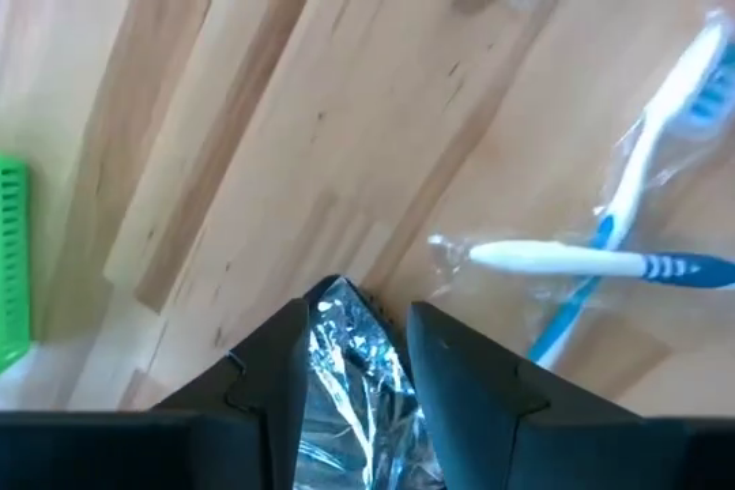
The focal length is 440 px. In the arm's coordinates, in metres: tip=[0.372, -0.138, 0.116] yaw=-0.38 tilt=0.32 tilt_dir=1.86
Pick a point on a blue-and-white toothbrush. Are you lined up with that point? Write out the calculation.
Blue-and-white toothbrush: at (698, 97)
Going straight down, the gripper lands at: (383, 267)
Gap right in the image ≈ 0.119 m
Gap up in the image ≈ 0.070 m
Image right, in the arm's axes = (cos(yaw), sin(yaw)) = (cos(-0.38), sin(-0.38)) = (0.929, -0.371)
Image up, in the arm's axes = (-sin(yaw), cos(yaw)) = (0.371, 0.929)
Move = gap right · image right + gap up · image up = 0.119 · (0.929, -0.371) + 0.070 · (0.371, 0.929) = (0.137, 0.021) m
Target = tip + move = (0.372, -0.138) + (0.137, 0.021) = (0.509, -0.117) m
Length of the move = √(0.137² + 0.021²) = 0.139 m
Lined up (within 0.02 m)? 0.139 ≥ 0.02, so no
